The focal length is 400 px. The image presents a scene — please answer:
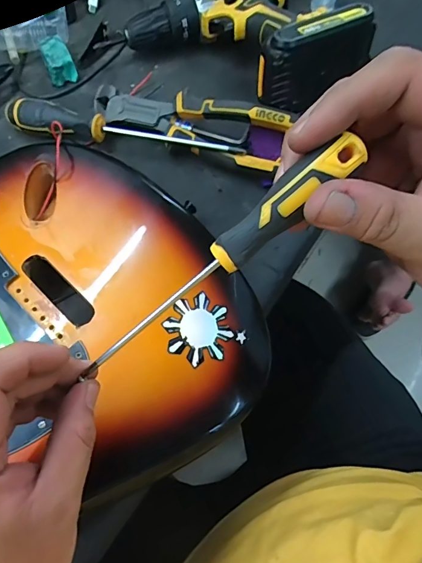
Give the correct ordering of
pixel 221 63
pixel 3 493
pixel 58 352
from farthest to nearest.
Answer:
pixel 221 63
pixel 58 352
pixel 3 493

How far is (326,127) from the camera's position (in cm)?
17.3

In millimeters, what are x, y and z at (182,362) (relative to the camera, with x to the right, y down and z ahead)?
(-21, 59, 288)

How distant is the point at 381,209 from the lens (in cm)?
17.1

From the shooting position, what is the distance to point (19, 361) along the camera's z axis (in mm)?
172

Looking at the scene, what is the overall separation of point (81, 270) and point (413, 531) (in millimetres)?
300

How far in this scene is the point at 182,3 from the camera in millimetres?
467

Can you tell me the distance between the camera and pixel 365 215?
0.172 metres

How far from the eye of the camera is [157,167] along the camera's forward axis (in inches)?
16.83

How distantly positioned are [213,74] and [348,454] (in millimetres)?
478

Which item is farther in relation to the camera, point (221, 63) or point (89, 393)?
point (221, 63)

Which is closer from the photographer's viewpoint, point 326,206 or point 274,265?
point 326,206

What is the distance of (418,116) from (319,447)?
0.433 metres

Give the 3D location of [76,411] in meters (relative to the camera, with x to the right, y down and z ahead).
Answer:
(-0.069, 0.067, 0.199)

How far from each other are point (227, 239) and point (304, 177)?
0.138 feet

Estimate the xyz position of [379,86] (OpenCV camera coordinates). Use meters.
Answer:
(0.066, -0.076, 0.167)

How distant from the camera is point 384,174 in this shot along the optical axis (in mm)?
222

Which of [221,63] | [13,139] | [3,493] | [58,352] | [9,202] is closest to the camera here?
[3,493]

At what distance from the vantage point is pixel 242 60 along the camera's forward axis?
47.6 centimetres

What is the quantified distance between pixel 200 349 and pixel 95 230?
13.7 centimetres

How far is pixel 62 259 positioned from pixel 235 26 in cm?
32.7

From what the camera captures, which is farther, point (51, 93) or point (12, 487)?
point (51, 93)

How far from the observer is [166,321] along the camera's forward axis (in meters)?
0.299
